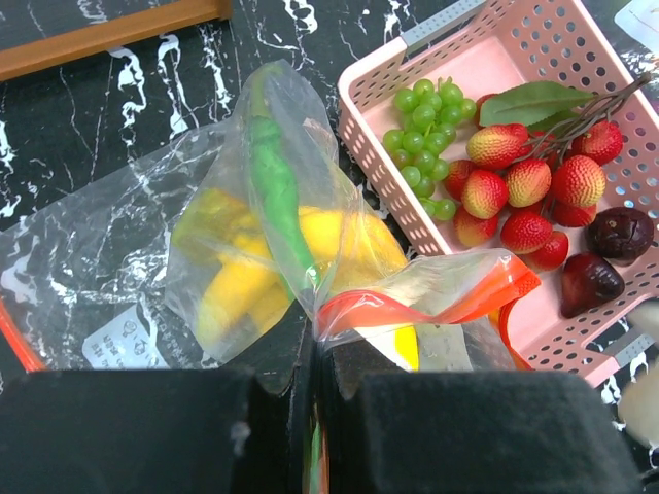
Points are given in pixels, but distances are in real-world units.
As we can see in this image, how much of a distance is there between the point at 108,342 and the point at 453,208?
31.3 cm

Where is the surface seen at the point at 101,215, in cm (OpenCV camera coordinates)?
(-18.8, -2.9, 34.2)

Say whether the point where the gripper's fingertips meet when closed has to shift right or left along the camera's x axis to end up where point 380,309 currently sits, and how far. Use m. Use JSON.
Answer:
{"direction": "right", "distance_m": 0.018}

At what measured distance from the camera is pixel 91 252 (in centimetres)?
33.9

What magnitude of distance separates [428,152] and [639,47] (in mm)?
209

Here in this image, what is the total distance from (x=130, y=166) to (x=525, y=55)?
1.233 ft

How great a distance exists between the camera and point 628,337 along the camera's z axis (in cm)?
30.7

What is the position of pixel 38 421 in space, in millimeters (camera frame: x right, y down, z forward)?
(-22, 13, 30)

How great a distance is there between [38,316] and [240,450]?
1.227 ft

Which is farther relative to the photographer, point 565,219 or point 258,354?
point 565,219

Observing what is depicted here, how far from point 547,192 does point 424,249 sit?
113mm

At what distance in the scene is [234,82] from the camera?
14.49 inches

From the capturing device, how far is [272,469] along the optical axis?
0.179 feet

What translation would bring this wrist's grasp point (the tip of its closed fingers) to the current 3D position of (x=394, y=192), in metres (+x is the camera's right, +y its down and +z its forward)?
(0.061, -0.065, 0.178)

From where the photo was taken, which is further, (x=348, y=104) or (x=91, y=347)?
(x=91, y=347)

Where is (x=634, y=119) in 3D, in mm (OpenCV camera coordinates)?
(252, -105, 321)

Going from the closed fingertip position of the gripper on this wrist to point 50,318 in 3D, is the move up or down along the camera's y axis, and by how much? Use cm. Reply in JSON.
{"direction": "down", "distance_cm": 3.8}

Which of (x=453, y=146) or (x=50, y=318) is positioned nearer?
(x=50, y=318)

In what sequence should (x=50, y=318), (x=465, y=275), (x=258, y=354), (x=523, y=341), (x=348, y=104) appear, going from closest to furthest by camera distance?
1. (x=258, y=354)
2. (x=465, y=275)
3. (x=348, y=104)
4. (x=50, y=318)
5. (x=523, y=341)

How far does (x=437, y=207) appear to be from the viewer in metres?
0.348

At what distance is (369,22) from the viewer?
15.30 inches

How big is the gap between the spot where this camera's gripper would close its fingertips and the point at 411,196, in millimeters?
164

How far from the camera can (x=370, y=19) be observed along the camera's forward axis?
15.31 inches

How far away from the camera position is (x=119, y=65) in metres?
0.358

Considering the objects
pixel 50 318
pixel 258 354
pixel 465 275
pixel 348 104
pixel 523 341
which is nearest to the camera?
pixel 258 354

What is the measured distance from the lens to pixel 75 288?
0.336 meters
